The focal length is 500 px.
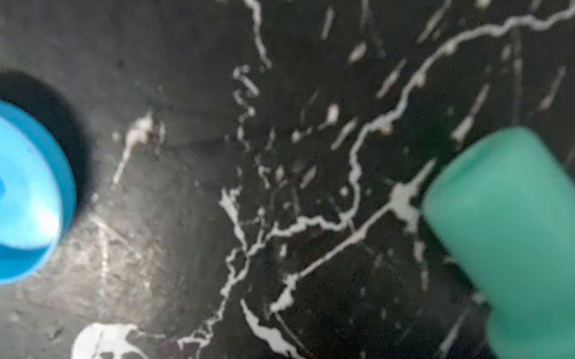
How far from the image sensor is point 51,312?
0.088 m

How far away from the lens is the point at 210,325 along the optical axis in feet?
0.291

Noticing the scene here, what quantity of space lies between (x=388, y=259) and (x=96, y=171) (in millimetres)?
50

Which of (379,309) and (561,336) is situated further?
(379,309)

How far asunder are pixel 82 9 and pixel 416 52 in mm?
49

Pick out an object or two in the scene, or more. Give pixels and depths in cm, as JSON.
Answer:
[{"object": "green stamp", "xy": [556, 271], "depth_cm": 6.7}]

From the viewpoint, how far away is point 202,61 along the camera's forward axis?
0.254 feet

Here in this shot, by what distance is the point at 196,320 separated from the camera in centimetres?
8.8

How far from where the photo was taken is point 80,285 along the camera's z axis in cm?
8.6

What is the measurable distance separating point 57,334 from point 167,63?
5.1cm

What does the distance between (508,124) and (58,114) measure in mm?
70

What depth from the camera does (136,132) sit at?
3.14 inches

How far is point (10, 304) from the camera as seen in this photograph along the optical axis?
87 mm

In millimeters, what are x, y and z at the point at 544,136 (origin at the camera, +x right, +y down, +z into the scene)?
(40, -6, 81)

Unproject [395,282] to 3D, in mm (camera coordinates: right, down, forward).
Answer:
(19, 17, 87)

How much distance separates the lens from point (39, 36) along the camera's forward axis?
0.076m

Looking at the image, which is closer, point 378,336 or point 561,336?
point 561,336
